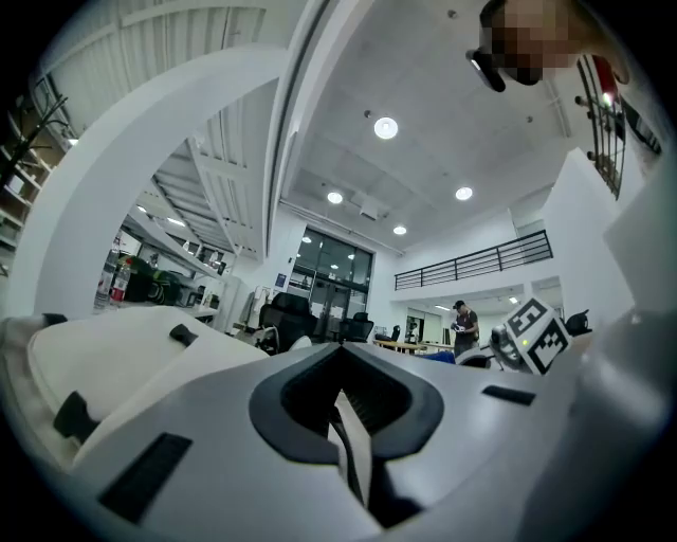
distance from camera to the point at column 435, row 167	4.07 meters
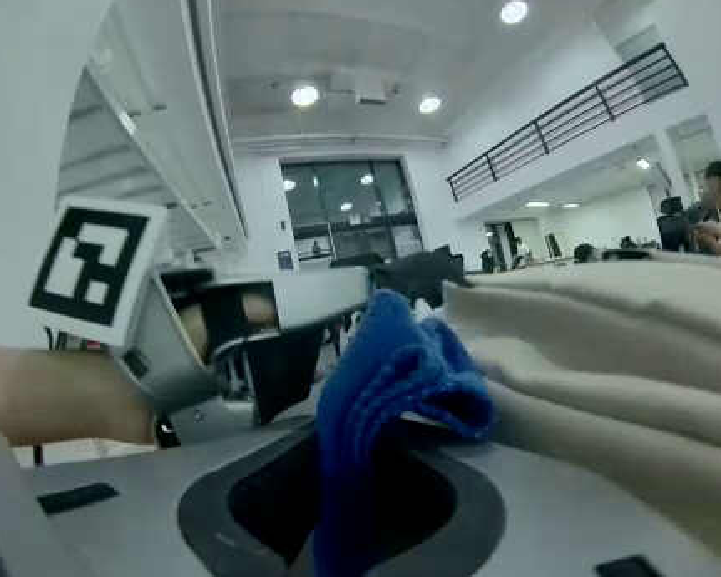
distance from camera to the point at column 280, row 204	5.35 meters
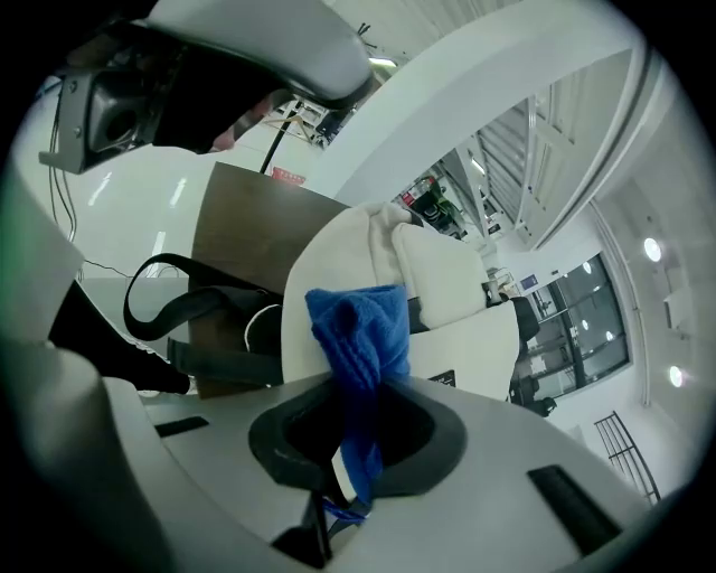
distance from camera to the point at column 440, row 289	0.16 meters
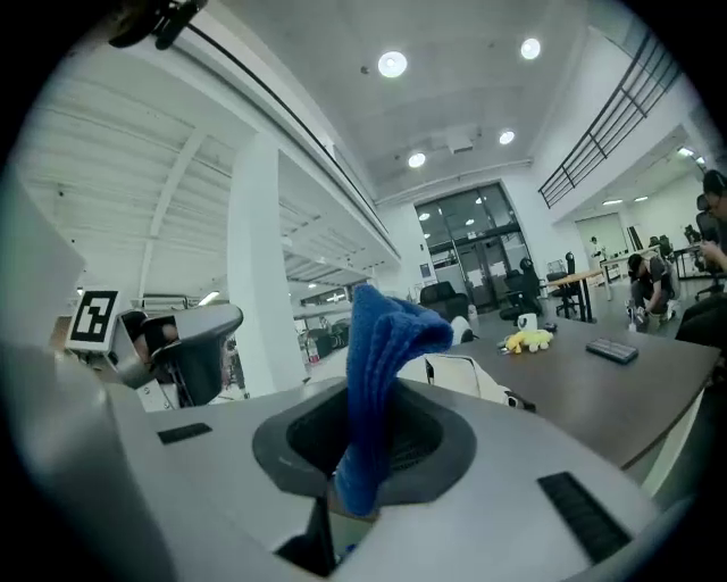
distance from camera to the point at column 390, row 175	5.61 meters
